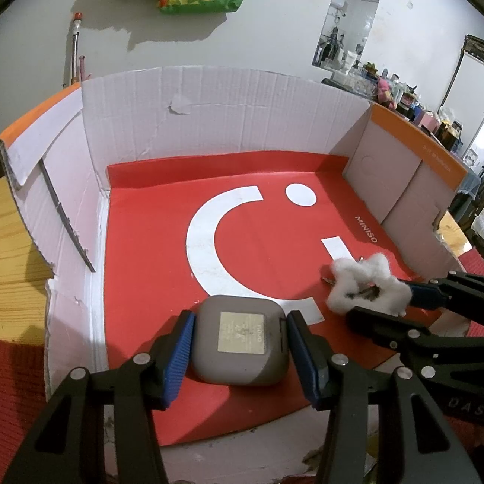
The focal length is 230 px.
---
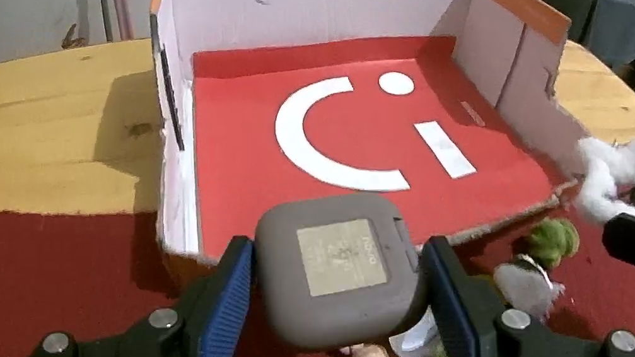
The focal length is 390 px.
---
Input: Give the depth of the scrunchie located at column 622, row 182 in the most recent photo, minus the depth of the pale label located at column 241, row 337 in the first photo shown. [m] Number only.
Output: 0.036
